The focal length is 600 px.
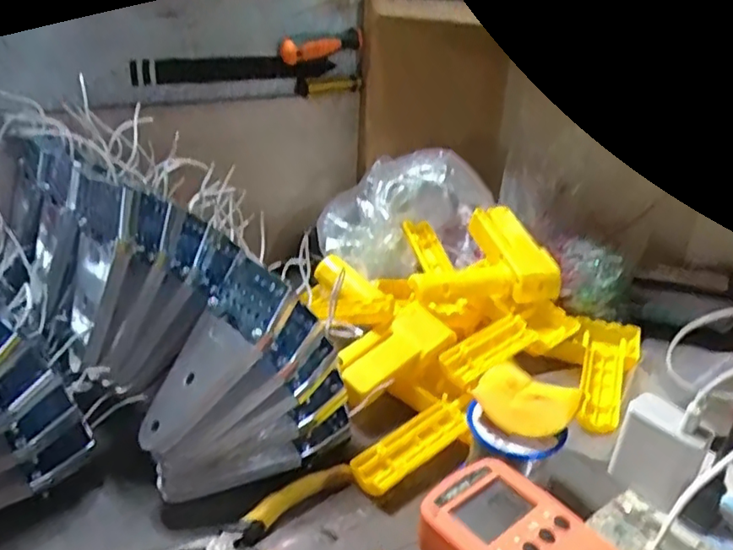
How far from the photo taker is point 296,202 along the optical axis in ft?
2.418

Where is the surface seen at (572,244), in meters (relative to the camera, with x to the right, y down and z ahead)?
(0.210, -0.031, 0.615)

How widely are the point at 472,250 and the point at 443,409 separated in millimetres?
252

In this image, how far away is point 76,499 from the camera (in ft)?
1.328

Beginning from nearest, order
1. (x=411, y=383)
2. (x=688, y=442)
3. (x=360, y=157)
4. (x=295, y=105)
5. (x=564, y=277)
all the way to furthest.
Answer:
1. (x=688, y=442)
2. (x=411, y=383)
3. (x=564, y=277)
4. (x=295, y=105)
5. (x=360, y=157)

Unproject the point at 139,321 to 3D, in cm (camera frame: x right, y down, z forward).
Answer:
(-15.6, 3.2, 41.4)

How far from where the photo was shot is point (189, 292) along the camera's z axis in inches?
16.54

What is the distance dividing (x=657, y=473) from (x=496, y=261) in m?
0.258

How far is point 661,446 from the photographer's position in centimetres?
37.0

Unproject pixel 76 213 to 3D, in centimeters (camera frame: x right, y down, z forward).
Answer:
(-20.9, -4.4, 43.4)

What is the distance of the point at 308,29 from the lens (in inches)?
25.58

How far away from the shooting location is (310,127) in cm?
68.6

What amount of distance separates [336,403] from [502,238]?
0.259m

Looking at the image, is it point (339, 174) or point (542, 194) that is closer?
point (542, 194)

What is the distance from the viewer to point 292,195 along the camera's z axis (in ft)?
2.391

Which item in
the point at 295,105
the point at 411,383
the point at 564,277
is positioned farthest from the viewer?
the point at 295,105

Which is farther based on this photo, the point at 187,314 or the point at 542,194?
the point at 542,194

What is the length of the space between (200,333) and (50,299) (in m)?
0.133

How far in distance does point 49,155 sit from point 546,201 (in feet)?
1.518

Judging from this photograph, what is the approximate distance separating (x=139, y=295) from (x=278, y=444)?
5.45 inches

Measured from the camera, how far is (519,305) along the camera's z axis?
0.589 metres

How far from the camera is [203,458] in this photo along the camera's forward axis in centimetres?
39.5
